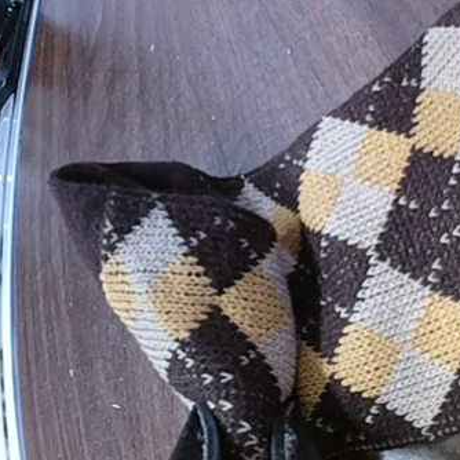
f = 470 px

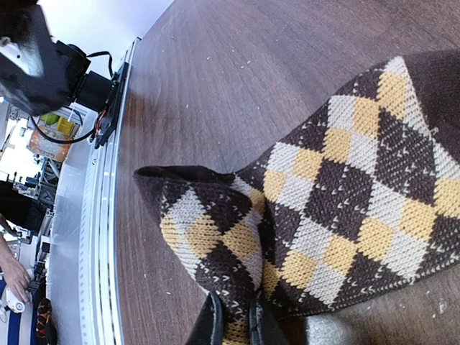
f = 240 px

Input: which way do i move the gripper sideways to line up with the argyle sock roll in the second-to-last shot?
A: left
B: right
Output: B
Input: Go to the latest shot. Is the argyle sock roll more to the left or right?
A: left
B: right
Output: B
